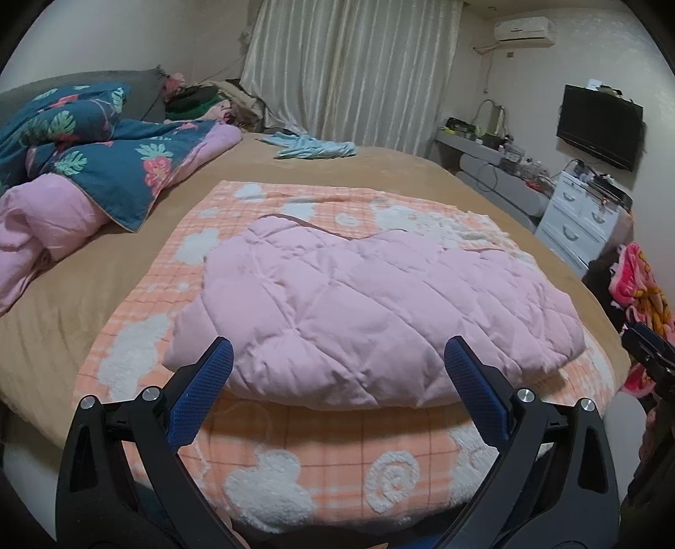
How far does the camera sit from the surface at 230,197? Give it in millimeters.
674 millimetres
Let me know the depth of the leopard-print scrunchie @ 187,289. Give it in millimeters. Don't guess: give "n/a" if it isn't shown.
n/a
